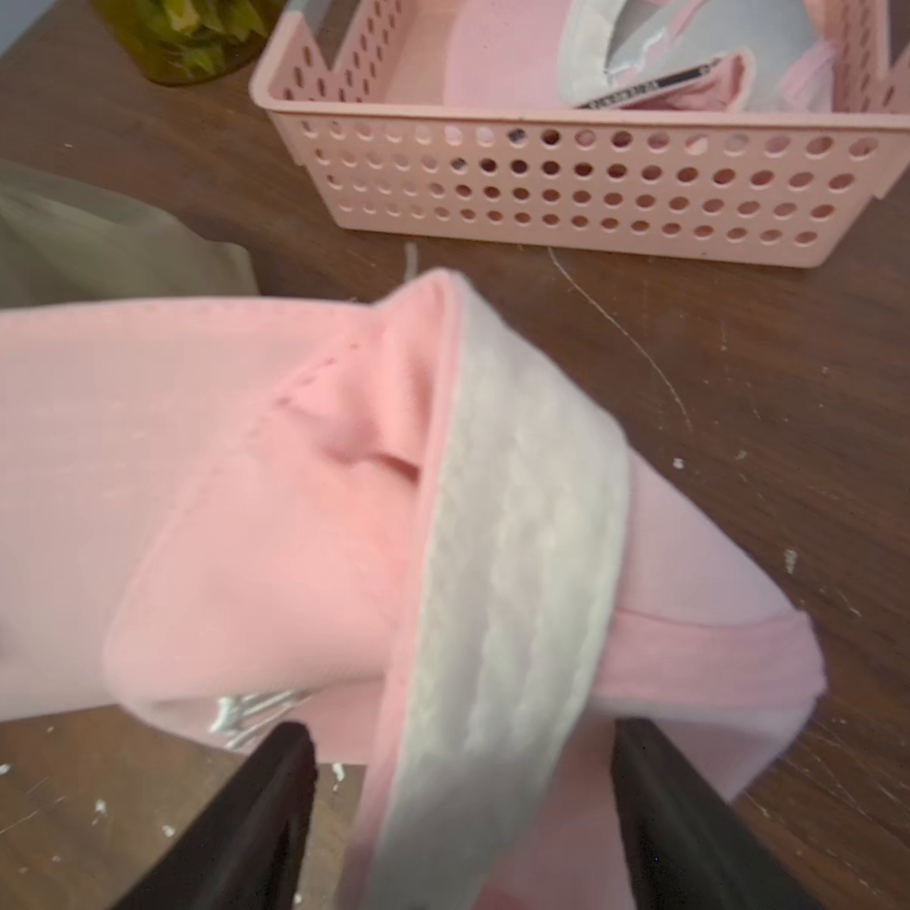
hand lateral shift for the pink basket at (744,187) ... Right 12.7 cm
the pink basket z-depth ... 21.9 cm
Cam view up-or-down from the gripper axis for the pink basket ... Up
